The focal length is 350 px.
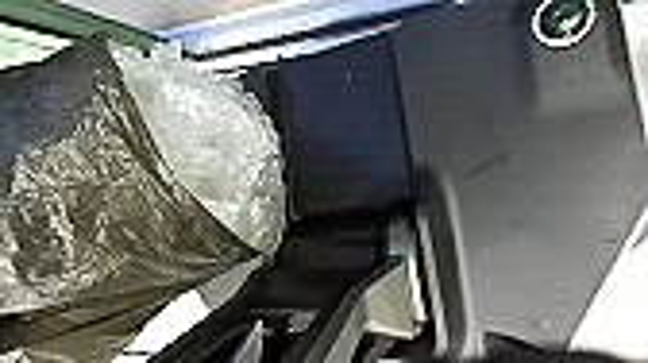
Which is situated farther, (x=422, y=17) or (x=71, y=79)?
(x=422, y=17)

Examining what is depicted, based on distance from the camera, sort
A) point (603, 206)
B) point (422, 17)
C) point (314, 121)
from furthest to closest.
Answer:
point (314, 121)
point (422, 17)
point (603, 206)

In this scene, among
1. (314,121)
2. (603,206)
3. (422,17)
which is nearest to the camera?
(603,206)

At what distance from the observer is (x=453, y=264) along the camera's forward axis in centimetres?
39.7

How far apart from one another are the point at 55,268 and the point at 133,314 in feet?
0.273

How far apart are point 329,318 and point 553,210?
0.924 feet

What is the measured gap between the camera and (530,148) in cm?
37.4

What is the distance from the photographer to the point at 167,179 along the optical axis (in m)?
0.247

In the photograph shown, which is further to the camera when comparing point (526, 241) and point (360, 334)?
point (526, 241)

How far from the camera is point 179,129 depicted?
0.282 m

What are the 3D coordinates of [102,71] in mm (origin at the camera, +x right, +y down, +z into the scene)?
(-149, -74, 235)

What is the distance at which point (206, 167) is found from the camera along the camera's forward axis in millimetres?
301

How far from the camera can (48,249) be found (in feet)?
0.747

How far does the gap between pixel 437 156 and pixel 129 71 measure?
0.318 meters

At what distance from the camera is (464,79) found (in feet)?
1.284

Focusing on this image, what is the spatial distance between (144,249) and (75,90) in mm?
118

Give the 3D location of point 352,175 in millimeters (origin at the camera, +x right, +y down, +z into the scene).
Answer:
(41, -8, 478)

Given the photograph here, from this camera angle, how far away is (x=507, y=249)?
0.384 meters

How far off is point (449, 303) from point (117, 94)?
1.251 feet

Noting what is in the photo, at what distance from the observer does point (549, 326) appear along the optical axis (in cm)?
37.3

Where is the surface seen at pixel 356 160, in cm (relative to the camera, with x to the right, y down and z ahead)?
(4.6, -2.9, 47.3)

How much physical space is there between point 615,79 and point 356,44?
0.935ft

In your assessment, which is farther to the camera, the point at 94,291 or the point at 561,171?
the point at 561,171
